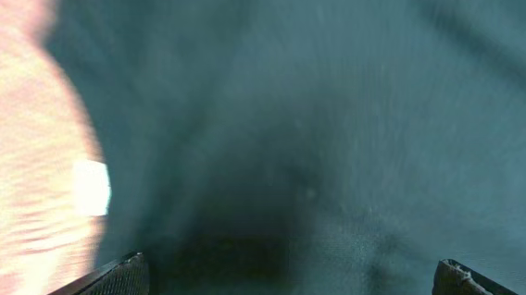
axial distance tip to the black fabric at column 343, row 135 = 0.07 m
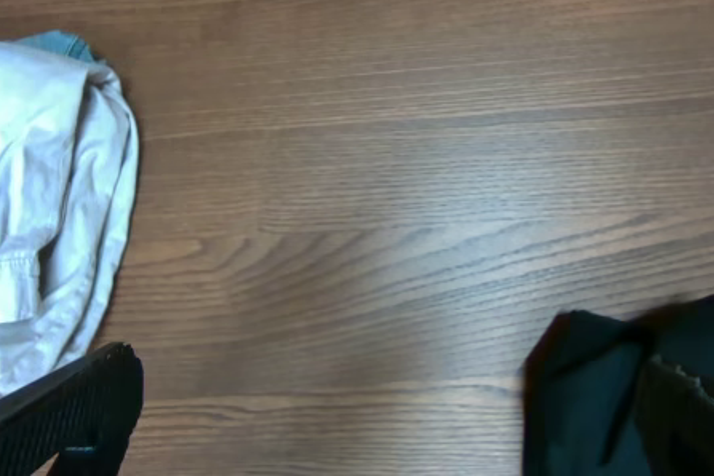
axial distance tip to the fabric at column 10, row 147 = 0.26 m
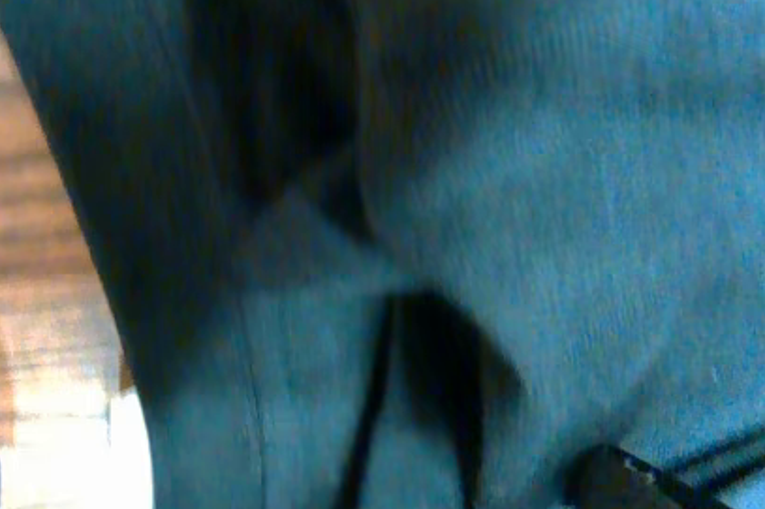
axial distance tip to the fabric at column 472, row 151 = 0.01 m
